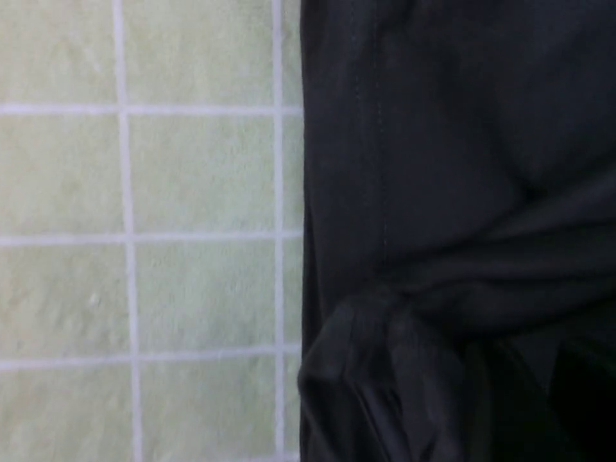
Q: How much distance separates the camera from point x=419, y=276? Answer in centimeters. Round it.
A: Somewhere near 18 centimeters.
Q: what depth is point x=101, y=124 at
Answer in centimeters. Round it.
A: Looks like 18 centimeters.
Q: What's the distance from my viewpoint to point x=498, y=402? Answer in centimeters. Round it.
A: 9 centimeters or so.
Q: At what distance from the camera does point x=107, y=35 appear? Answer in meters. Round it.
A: Its depth is about 0.17 meters.
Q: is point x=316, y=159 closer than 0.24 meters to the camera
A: Yep.
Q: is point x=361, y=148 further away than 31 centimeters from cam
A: Nope.
